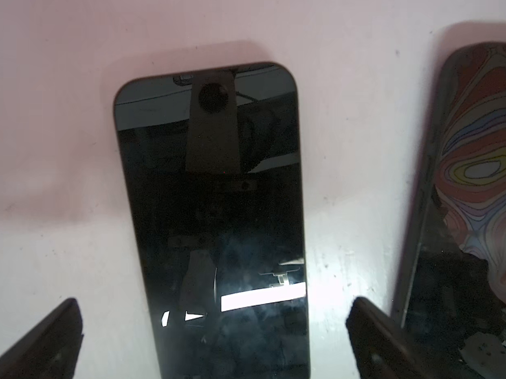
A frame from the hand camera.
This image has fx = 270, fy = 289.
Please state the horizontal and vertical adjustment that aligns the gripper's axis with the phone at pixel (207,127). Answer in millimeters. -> You'd move 2 millimeters to the left and 50 millimeters up.
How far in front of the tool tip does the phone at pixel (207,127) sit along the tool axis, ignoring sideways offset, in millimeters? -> 41 millimeters or so.
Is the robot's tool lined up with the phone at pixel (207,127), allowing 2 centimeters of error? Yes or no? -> No
